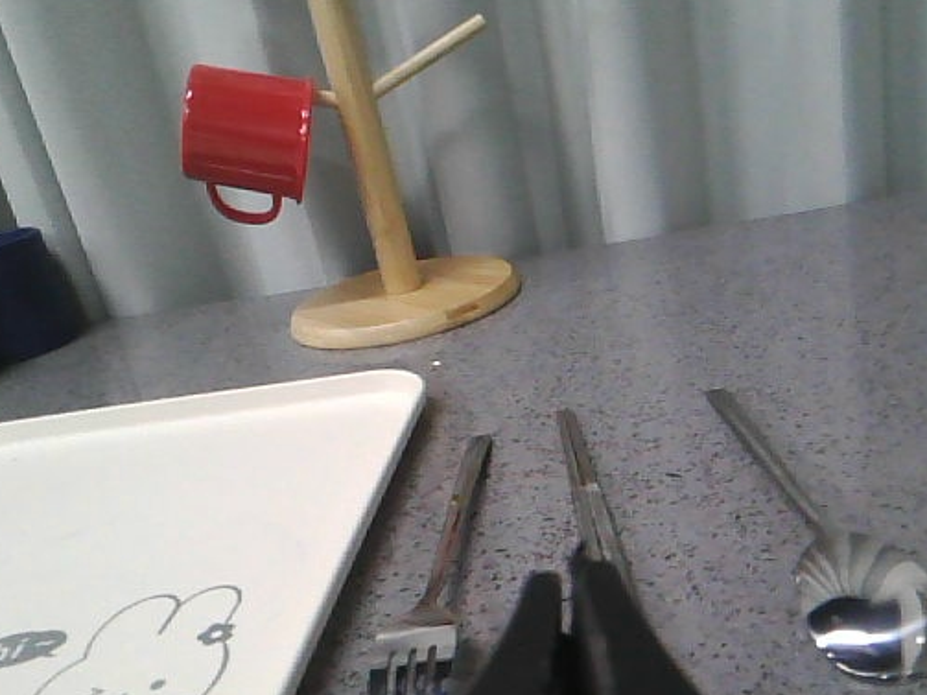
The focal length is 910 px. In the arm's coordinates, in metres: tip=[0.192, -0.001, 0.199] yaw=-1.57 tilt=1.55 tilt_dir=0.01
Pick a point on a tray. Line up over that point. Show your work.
Tray: at (166, 544)
Going straight down, the gripper lands: below the picture
Offset right in the picture ≈ -0.174 m
Offset up in the picture ≈ 0.206 m
Picture right, in the arm's axes = (cos(yaw), sin(yaw)) = (cos(-1.57), sin(-1.57)) = (0.001, -1.000)
Picture up, in the arm's axes = (-sin(yaw), cos(yaw)) = (1.000, 0.001)
Move = offset right × picture right + offset up × picture up = -0.174 × (0.001, -1.000) + 0.206 × (1.000, 0.001) = (0.206, 0.174) m
Goal = tip + move = (0.192, -0.001) + (0.206, 0.174) = (0.398, 0.173) m
Distance to move = √(0.206² + 0.174²) = 0.270 m
Lined up to begin with (within 0.02 m)? 0.270 ≥ 0.02, so no
